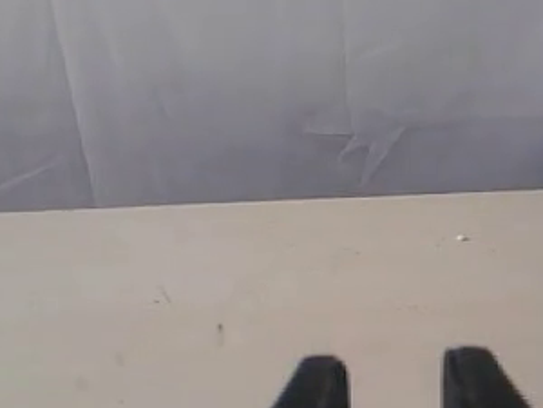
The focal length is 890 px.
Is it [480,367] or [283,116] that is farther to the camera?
[283,116]

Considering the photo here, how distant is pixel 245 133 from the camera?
2.822 ft

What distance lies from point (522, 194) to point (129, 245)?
0.318m

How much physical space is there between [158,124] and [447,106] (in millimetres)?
275

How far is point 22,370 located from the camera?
550 millimetres

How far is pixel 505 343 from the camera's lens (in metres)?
0.531

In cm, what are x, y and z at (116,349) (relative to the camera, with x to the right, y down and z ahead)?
(-9.2, 8.7, 56.2)

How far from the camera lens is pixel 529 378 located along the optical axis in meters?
0.497

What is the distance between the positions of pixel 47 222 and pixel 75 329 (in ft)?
0.576

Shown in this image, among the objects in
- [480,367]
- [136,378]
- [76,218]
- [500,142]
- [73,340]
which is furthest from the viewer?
[500,142]

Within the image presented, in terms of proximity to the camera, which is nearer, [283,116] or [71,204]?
[283,116]

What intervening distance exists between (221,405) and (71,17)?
0.455m

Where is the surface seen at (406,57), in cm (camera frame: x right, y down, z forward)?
(12.4, -13.5, 81.0)

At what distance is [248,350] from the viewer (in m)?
0.547

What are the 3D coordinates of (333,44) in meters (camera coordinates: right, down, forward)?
(0.057, -0.146, 0.813)

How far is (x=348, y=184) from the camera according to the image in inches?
34.38

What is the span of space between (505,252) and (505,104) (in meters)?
0.231

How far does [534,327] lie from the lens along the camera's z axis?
544 mm

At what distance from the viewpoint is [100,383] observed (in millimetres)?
532

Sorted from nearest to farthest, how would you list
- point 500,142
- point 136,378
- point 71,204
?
1. point 136,378
2. point 500,142
3. point 71,204

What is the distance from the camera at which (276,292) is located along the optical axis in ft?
1.994

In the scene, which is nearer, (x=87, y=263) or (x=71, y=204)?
(x=87, y=263)

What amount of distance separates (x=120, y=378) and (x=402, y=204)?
29.1 centimetres
